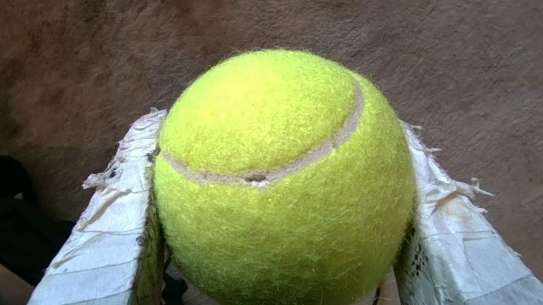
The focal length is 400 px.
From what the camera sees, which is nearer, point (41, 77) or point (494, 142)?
point (41, 77)

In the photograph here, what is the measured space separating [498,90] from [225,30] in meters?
0.351

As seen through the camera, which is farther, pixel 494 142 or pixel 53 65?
pixel 494 142

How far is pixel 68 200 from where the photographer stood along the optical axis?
0.523 metres

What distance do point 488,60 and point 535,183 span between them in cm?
18.2

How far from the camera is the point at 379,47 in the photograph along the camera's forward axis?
0.499 m

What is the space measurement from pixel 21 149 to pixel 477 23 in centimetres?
60.6

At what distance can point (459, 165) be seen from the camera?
540 mm

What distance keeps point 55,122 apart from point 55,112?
0.013 m

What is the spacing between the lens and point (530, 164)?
21.61 inches

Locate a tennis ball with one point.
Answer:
(284, 183)

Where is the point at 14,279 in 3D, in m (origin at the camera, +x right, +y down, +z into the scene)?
(-0.198, 0.098, 0.288)

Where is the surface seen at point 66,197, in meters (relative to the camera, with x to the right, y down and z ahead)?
(-0.282, 0.062, 0.522)

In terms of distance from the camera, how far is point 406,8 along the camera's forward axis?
491 mm

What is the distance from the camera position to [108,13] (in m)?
0.473

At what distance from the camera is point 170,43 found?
0.485 m

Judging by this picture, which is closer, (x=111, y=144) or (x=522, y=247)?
(x=111, y=144)

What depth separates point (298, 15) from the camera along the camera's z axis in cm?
48.5
